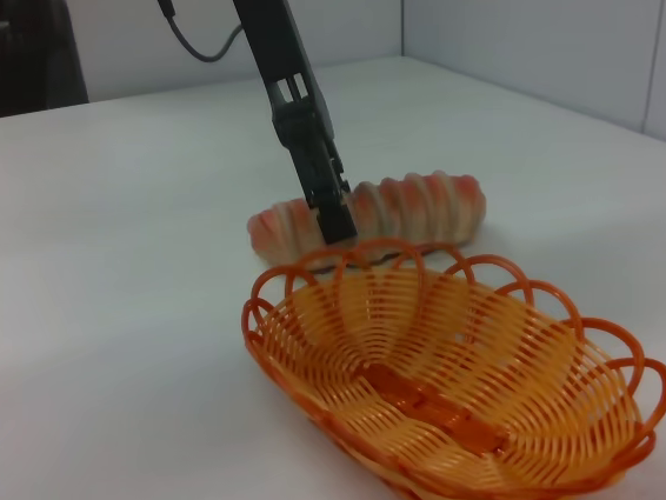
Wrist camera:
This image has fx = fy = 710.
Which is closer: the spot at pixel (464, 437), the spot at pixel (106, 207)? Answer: Pretty sure it's the spot at pixel (464, 437).
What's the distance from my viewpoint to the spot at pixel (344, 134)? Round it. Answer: The camera is 67 cm from the spot at pixel (344, 134).
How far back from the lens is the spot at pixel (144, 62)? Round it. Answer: 85 cm, roughly.
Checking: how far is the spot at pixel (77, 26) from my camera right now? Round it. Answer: Looks like 81 cm.
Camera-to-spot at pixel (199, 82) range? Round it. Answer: About 88 cm.
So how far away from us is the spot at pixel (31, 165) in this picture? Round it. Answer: Estimated at 64 cm.
